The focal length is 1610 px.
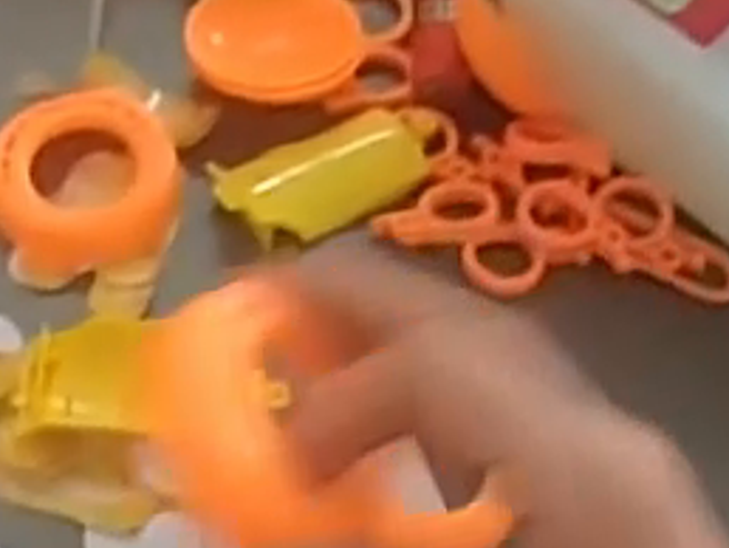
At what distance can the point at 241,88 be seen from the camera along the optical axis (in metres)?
0.494

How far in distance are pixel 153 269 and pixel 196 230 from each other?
23mm

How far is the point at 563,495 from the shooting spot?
28.8 centimetres

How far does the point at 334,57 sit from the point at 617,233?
0.102m

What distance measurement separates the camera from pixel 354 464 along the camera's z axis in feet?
1.005

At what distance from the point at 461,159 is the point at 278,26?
7.1 centimetres

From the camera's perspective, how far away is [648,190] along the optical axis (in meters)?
0.502

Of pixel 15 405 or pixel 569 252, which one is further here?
pixel 569 252

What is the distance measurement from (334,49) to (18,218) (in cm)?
11.2

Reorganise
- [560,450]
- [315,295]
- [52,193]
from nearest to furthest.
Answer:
1. [560,450]
2. [315,295]
3. [52,193]

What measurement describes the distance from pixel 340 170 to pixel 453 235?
0.131ft

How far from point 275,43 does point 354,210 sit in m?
0.058

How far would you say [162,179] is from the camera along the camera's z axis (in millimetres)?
482

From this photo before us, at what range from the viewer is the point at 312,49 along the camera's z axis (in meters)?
0.500

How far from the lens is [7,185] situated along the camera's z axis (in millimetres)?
474

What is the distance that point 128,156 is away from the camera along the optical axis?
0.493 meters

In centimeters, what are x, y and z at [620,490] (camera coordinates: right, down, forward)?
(4.4, 3.8, 28.8)

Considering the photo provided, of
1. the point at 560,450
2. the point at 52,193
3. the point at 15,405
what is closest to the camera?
the point at 560,450

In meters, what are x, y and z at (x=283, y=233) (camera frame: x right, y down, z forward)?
(-0.024, -0.012, 0.480)

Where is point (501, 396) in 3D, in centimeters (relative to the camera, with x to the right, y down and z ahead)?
(2.4, 2.2, 29.4)

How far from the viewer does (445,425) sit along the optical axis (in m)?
0.297

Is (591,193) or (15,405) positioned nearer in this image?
(15,405)

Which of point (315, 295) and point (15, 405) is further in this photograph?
point (15, 405)
